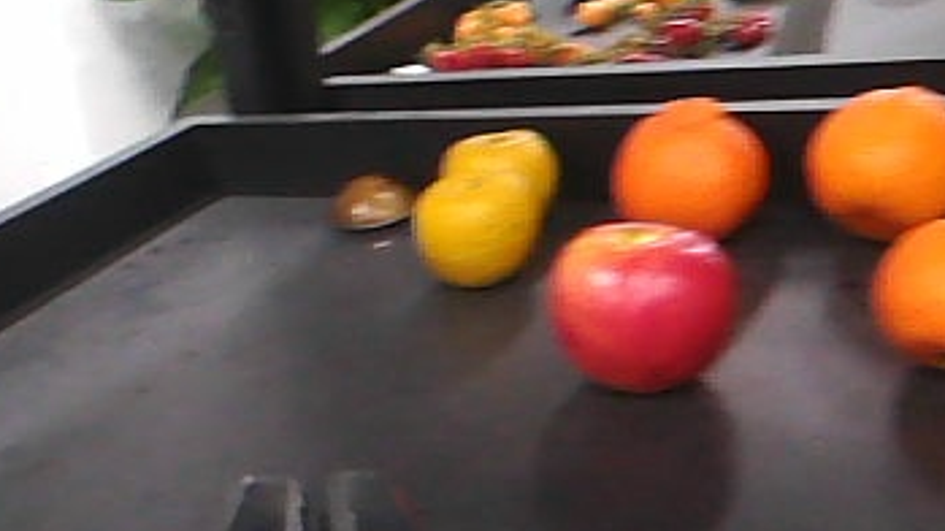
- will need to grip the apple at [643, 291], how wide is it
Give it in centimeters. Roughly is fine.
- 10 cm.
